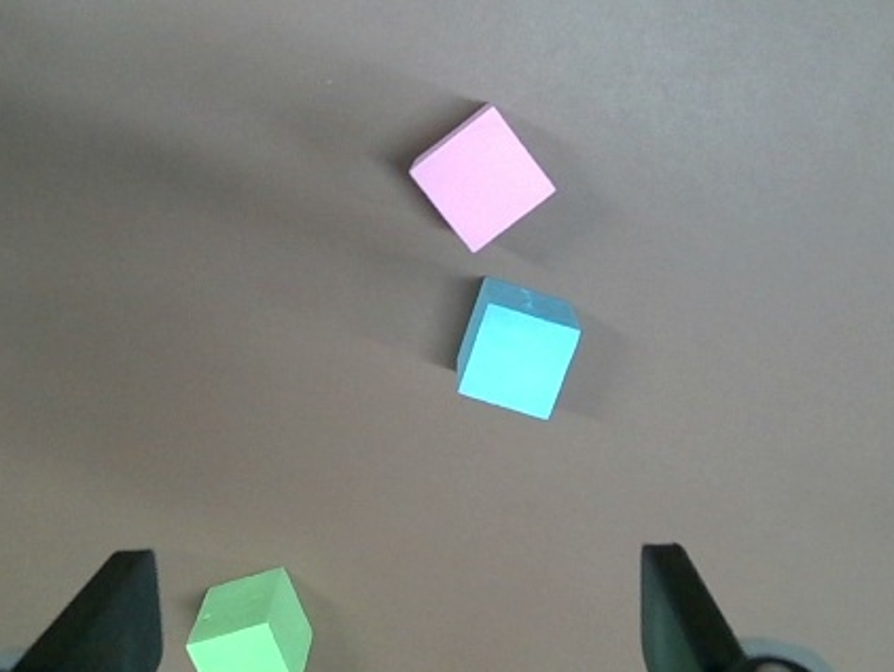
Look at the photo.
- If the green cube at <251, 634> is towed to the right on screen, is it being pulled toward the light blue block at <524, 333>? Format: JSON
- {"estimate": "yes"}
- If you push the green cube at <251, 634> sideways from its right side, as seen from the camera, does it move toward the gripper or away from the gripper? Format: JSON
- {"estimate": "away from the gripper"}
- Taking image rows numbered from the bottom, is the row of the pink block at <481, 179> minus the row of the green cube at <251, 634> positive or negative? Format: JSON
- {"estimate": "positive"}
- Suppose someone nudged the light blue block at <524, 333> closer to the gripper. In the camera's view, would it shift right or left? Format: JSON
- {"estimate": "left"}
